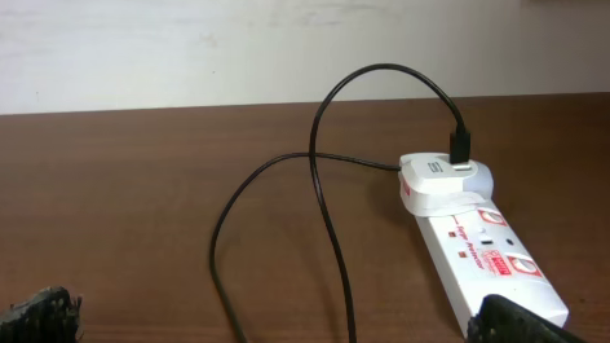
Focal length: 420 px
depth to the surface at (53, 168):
47.0 centimeters.
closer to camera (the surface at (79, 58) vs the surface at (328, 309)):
The surface at (328, 309).
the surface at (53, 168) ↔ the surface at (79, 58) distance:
18.5 centimeters.
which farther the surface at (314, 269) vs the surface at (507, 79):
The surface at (507, 79).
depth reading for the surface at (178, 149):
50.7 centimeters.
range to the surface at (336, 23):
56.8 centimeters.
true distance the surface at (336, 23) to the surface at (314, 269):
36.3 centimeters.
